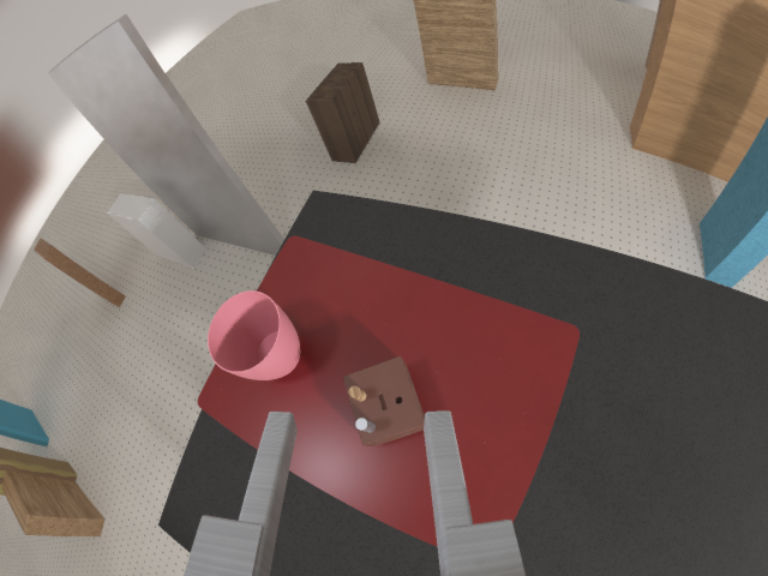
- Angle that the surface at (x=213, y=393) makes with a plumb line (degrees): 90
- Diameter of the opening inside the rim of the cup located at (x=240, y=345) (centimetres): 8
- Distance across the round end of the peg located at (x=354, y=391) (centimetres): 1
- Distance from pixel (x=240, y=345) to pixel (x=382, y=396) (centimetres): 18
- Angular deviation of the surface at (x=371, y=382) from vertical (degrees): 90
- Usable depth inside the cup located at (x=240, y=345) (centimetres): 8
